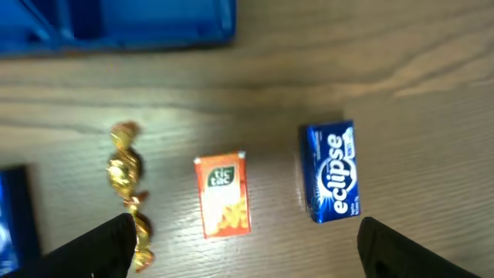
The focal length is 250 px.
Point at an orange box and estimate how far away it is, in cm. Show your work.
Pixel: (220, 169)
Opposite edges: (219, 155), (228, 235)
Span in pixels = sqrt((228 - 219)^2 + (235 - 155)^2) = 81 px
Physical span: about 6.0 cm
Depth = focal length * physical span / span in pixels = 250 * 6.0 / 81 = 18.5 cm
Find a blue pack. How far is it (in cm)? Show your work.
Pixel: (326, 139)
Opposite edges: (325, 124), (333, 219)
Span in pixels = sqrt((333 - 325)^2 + (219 - 124)^2) = 95 px
Physical span: about 7.1 cm
Depth = focal length * physical span / span in pixels = 250 * 7.1 / 95 = 18.7 cm
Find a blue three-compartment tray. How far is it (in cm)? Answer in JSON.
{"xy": [52, 26], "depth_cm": 13.4}
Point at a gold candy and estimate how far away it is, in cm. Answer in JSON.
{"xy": [124, 163], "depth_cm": 17.7}
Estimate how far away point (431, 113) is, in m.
0.220
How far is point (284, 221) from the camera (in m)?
0.208
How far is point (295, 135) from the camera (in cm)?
20.4
